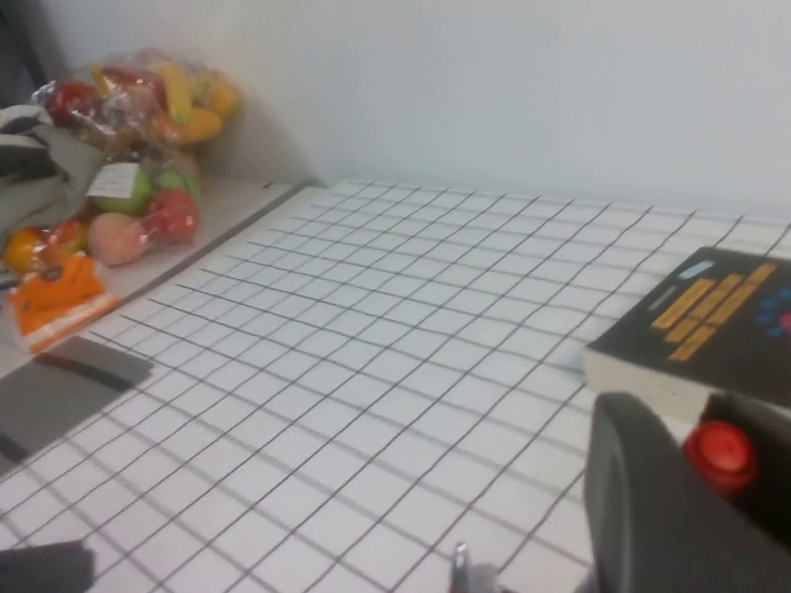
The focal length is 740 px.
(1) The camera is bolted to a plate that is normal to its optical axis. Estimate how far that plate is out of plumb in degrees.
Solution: About 28°
